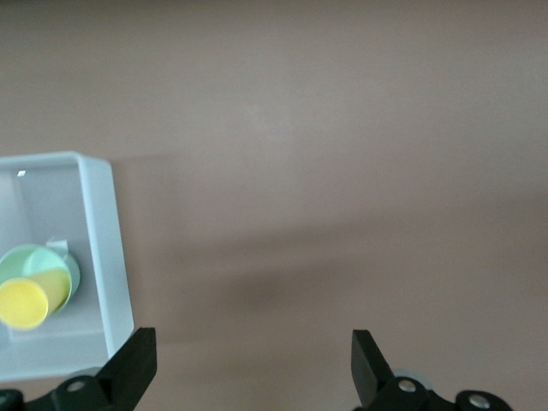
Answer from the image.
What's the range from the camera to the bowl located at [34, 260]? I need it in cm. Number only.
55.2
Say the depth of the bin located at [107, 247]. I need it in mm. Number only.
511
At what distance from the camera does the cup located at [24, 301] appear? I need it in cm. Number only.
46.8
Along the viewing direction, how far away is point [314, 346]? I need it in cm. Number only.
60.0
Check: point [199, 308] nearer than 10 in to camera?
No
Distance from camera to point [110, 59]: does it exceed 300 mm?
Yes
